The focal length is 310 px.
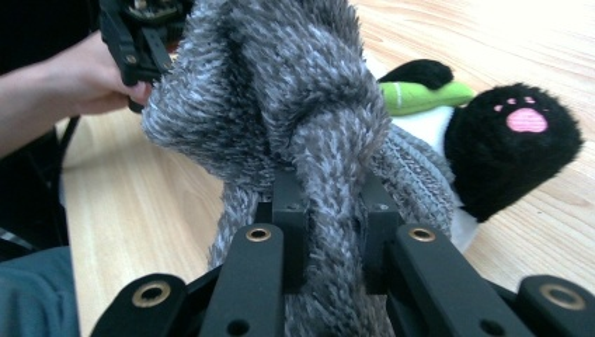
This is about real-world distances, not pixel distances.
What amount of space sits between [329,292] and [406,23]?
381 millimetres

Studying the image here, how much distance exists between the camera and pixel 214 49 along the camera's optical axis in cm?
8.2

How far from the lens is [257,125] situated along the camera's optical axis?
9.2 centimetres

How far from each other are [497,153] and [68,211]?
1.334 feet

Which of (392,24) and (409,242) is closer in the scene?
(409,242)

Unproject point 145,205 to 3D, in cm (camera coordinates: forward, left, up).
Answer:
(31.2, 15.5, -3.9)

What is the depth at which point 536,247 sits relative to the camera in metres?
0.194

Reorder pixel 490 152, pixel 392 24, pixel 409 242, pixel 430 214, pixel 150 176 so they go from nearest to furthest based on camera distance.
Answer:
1. pixel 409 242
2. pixel 430 214
3. pixel 490 152
4. pixel 150 176
5. pixel 392 24

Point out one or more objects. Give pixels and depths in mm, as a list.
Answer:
- panda plush (521, 141): 124 mm
- grey knitted scarf (281, 91): 82 mm
- wooden table (142, 197): 320 mm

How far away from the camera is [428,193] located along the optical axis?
0.110 meters

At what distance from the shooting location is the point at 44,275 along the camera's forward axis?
31.9cm

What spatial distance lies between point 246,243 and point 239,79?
0.046 metres

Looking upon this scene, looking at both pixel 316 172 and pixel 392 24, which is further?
pixel 392 24

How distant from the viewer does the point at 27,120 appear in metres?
0.292

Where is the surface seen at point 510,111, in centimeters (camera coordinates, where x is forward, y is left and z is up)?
(12.9, -9.1, 2.4)

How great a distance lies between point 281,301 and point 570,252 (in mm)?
220

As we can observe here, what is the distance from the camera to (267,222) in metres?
0.080

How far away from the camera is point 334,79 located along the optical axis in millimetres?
80
